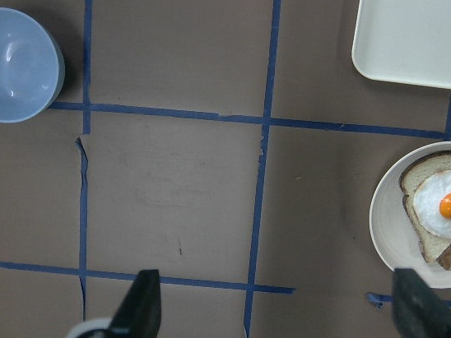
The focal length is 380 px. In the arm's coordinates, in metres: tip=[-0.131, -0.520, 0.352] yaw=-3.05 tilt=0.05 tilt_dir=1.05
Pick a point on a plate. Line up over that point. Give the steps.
Plate: at (395, 239)
Where the gripper would land: (259, 146)
Gap right in the picture ≈ 0.185 m
Gap up in the picture ≈ -0.129 m
Picture right, in the arm's axes = (cos(yaw), sin(yaw)) = (cos(-3.05), sin(-3.05)) = (-0.996, -0.091)
Picture up, in the arm's axes = (-sin(yaw), cos(yaw)) = (0.091, -0.996)
Move = gap right × picture right + gap up × picture up = 0.185 × (-0.996, -0.091) + (-0.129) × (0.091, -0.996) = (-0.196, 0.112) m
New position = tip + move = (-0.131, -0.520) + (-0.196, 0.112) = (-0.327, -0.408) m
Distance to move = √((-0.196)² + 0.112²) = 0.226 m
Lined up before moving (within 0.02 m)? 0.226 ≥ 0.02, so no
